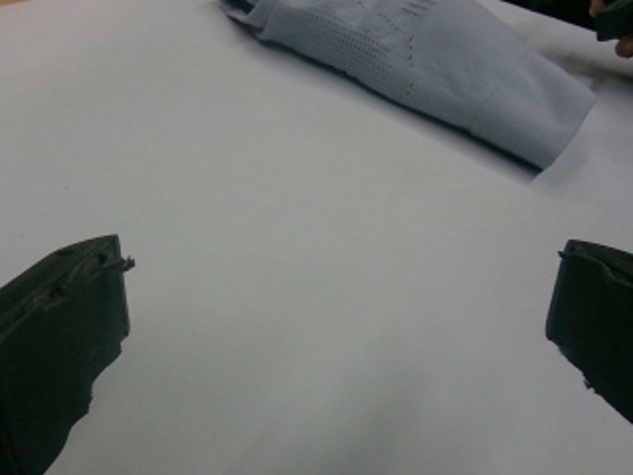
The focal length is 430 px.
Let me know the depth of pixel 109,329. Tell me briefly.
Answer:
From the viewpoint of this photo, pixel 109,329 is 8.2 centimeters away.
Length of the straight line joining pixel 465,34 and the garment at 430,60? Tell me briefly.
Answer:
The distance separating pixel 465,34 and the garment at 430,60 is roughly 2.9 centimeters.
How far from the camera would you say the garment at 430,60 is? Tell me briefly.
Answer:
In camera coordinates, the garment at 430,60 has a depth of 29.7 centimeters.
